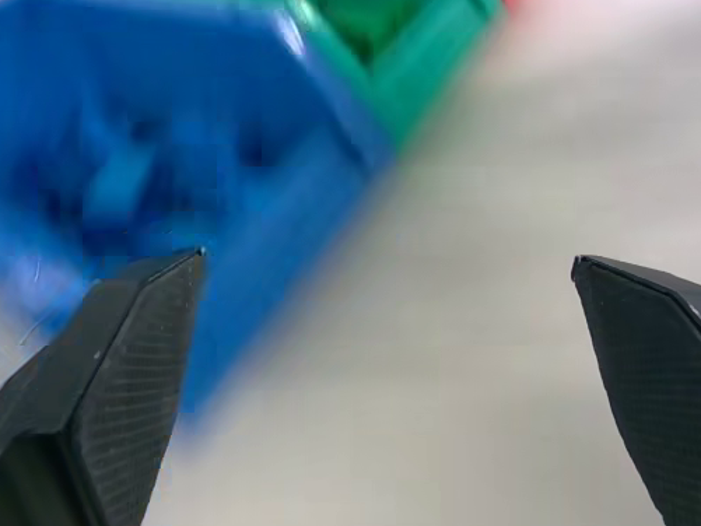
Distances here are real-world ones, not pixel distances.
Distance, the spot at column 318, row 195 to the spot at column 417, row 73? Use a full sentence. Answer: The segment joining the spot at column 318, row 195 and the spot at column 417, row 73 has a length of 80 millimeters.
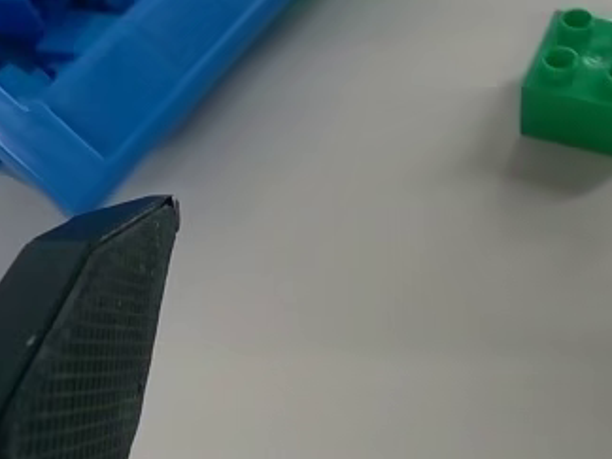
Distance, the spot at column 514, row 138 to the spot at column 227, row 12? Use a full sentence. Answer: The segment joining the spot at column 514, row 138 and the spot at column 227, row 12 has a length of 84 millimeters.
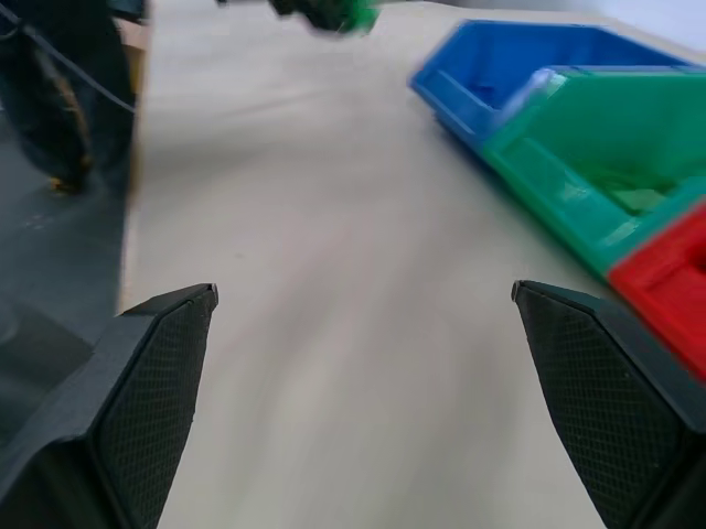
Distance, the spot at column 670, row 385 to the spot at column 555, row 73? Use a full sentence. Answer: The segment joining the spot at column 670, row 385 and the spot at column 555, row 73 has a length of 256 millimeters.
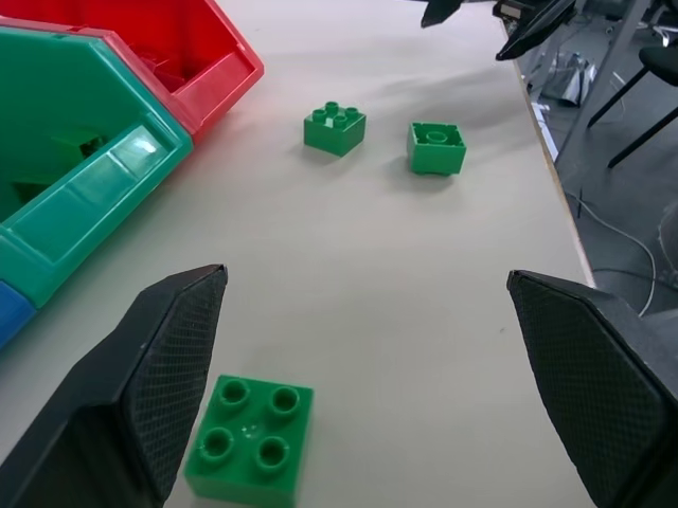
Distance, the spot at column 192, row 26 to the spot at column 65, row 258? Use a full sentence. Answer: The segment joining the spot at column 192, row 26 and the spot at column 65, row 258 has a length of 224 millimeters.
